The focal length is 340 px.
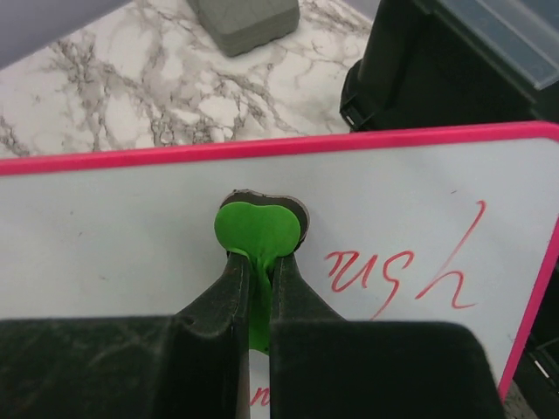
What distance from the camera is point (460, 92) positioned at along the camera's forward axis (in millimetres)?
206

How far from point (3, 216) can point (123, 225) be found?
0.05m

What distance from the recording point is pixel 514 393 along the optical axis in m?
0.30

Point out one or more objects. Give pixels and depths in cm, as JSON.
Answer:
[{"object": "eraser", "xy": [258, 229], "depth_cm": 12.4}, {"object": "red handwriting", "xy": [386, 269], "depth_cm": 16.2}, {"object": "whiteboard", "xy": [113, 236], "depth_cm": 15.1}]

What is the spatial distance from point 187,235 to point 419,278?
11.2 cm

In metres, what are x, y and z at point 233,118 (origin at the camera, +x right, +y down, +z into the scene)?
(-0.061, -0.117, 0.431)

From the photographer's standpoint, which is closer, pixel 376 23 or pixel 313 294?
pixel 313 294

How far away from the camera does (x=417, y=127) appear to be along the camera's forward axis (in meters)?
0.25

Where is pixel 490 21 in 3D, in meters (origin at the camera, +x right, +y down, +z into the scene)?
(0.120, -0.110, 0.196)

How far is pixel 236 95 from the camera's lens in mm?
445

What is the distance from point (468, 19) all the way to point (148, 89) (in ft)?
1.27

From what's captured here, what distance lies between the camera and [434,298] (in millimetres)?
171

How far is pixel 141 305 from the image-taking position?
16.9 centimetres

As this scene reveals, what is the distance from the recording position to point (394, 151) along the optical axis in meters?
0.14

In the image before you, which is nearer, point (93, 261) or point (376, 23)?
point (93, 261)

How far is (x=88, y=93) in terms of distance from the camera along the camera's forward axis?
0.46 metres

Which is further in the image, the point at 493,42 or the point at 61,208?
the point at 493,42
